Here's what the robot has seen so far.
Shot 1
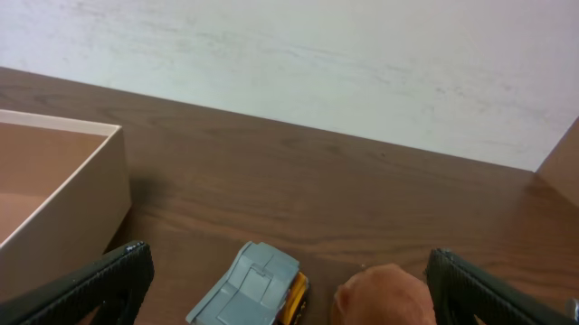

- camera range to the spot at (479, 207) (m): 0.468
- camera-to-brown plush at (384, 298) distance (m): 0.203
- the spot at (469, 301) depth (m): 0.074
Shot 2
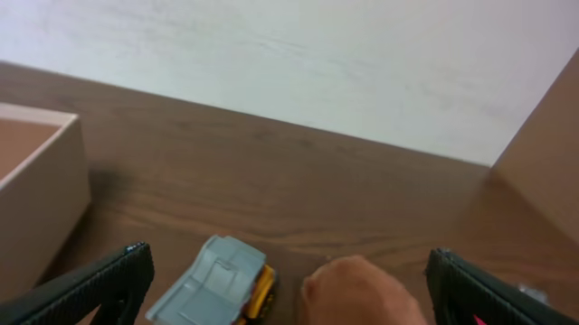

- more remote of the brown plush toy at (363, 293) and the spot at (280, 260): spot at (280, 260)
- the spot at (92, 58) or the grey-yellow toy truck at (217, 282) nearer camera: grey-yellow toy truck at (217, 282)
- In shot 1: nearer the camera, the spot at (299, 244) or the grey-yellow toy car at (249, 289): grey-yellow toy car at (249, 289)
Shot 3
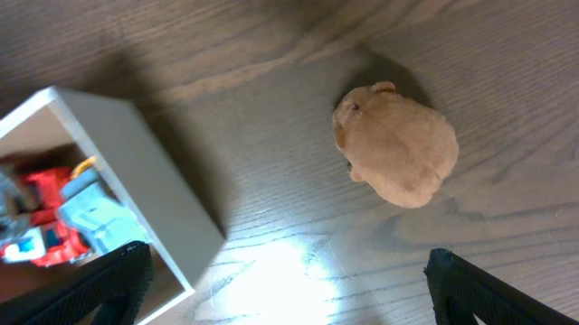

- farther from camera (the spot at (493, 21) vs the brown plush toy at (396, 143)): spot at (493, 21)
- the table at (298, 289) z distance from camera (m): 0.320
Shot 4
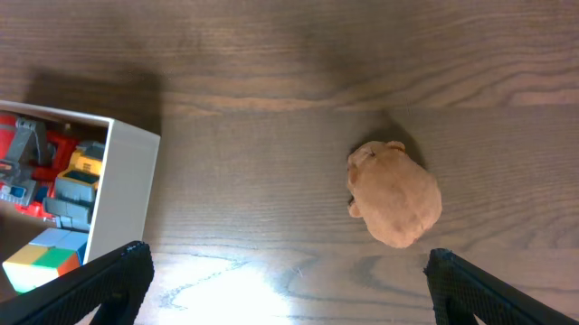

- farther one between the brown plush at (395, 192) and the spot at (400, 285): spot at (400, 285)
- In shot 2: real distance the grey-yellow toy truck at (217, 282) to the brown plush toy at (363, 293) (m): 0.101
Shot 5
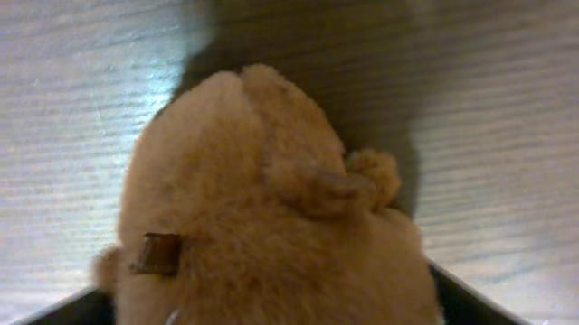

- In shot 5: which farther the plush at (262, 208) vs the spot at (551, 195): spot at (551, 195)
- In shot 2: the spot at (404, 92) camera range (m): 0.583
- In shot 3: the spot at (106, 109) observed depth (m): 0.248
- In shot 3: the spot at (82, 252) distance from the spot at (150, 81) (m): 0.179
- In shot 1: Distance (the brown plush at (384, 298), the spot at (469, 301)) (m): 0.145
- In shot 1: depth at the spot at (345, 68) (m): 0.549
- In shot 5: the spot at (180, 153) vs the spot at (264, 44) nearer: spot at (180, 153)
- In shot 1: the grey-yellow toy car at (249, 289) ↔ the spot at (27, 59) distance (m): 0.695
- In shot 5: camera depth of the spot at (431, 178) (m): 0.115
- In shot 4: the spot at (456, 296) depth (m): 0.080
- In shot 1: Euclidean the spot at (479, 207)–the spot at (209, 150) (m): 0.443
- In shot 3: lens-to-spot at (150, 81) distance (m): 0.310
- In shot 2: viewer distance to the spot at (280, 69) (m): 0.557
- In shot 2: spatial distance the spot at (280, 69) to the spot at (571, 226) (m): 0.574
